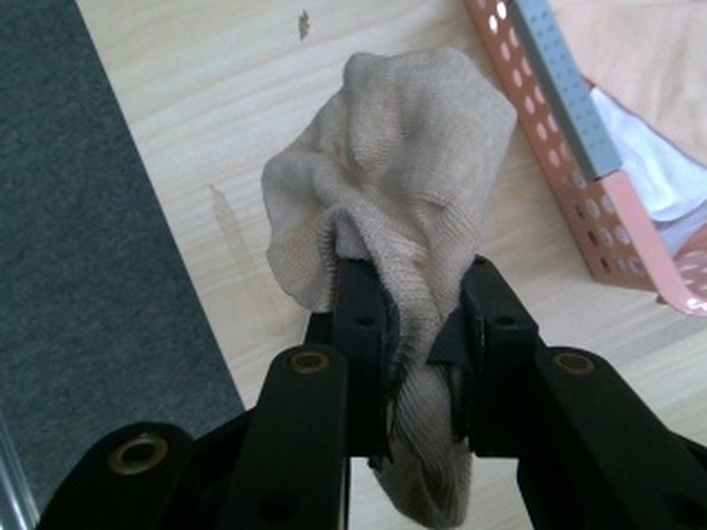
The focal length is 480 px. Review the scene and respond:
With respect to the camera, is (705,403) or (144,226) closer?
(705,403)

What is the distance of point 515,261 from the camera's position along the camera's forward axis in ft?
0.866

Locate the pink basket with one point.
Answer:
(608,221)

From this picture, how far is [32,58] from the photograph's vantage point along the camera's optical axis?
920mm

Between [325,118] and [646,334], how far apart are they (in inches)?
9.30

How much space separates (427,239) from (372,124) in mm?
27

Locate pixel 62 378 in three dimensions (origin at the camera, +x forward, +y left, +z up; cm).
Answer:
(91.2, 54.3, -21.3)

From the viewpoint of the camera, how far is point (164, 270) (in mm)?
908

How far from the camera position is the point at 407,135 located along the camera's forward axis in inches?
3.74

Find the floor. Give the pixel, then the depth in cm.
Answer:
[23, 221], 91.8 cm

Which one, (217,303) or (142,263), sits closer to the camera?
(217,303)

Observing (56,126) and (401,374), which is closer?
(401,374)

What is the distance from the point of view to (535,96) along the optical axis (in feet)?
0.749

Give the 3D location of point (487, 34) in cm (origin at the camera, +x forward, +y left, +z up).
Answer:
(25.2, -7.1, 12.3)

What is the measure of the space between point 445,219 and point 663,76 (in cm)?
23.4

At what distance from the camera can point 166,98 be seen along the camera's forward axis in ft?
0.886

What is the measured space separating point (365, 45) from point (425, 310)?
22.3 cm

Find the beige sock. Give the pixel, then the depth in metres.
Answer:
(389,199), 0.094 metres

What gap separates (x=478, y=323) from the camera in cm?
8.0

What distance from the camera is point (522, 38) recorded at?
0.189 meters
